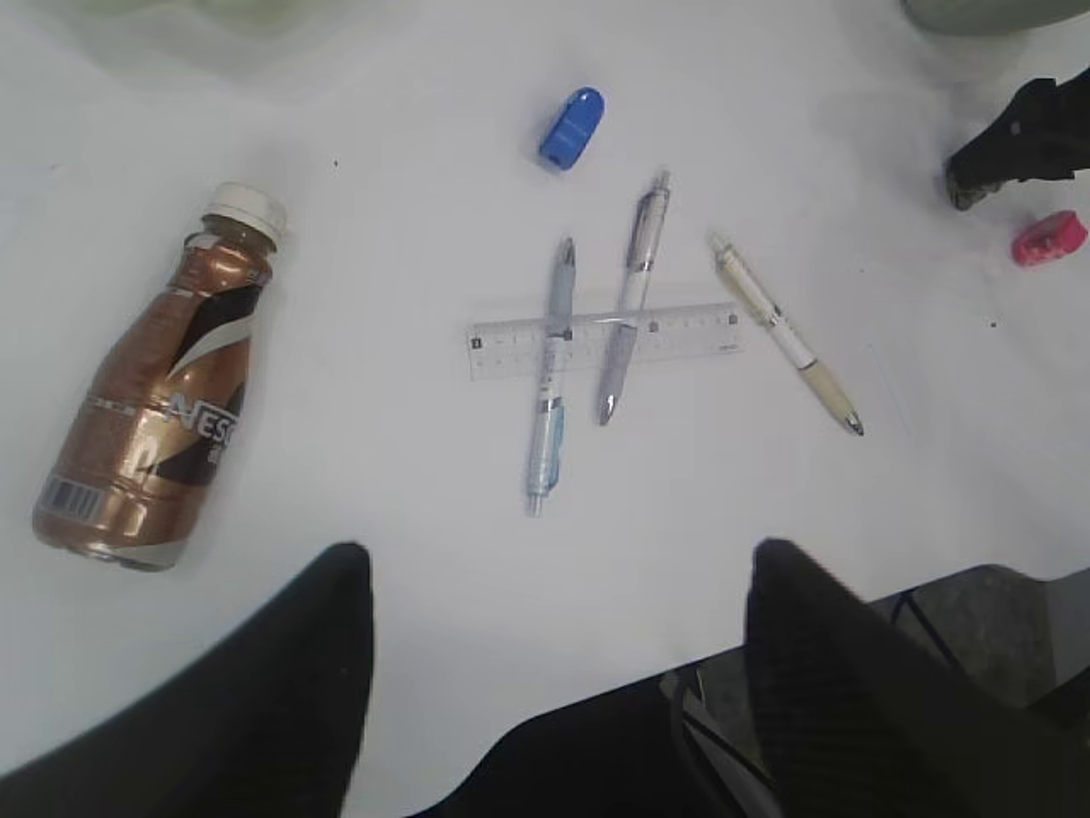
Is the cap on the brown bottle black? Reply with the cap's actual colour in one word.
White

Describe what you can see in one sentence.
A white tabletop holds a brown Nescafé bottle, three pens, a clear ruler and small blue and pink objects, with dark gripper fingers in the foreground and another dark device at the right edge.

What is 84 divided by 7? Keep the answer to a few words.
It's 12

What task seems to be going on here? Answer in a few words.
Probably picking up or sorting tabletop items

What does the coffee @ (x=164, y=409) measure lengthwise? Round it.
approximately 16 centimeters

